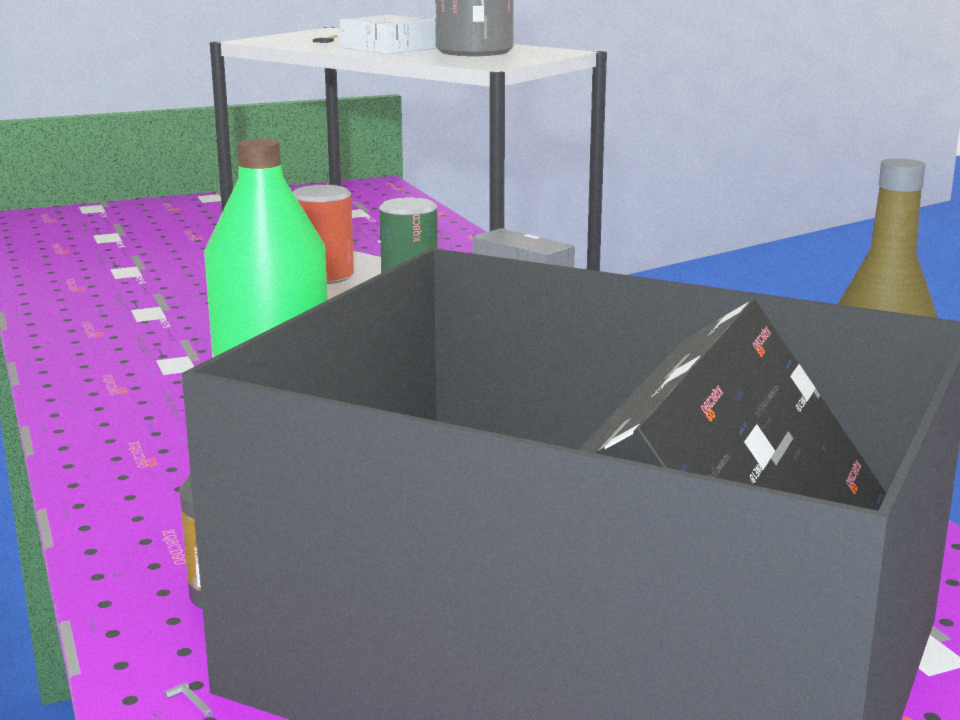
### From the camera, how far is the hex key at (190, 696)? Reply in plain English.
Around 822 millimeters.

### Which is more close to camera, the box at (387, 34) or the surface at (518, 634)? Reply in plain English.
The surface at (518, 634) is the nearer one.

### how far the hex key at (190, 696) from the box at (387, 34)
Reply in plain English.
Just about 818 millimeters.

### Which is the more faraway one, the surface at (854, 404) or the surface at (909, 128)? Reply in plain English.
the surface at (909, 128)

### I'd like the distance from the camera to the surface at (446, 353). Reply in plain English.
Close to 1023 millimeters.

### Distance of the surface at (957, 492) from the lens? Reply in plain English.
Close to 3110 millimeters.

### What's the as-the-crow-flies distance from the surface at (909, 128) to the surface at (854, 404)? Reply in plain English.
5024 millimeters

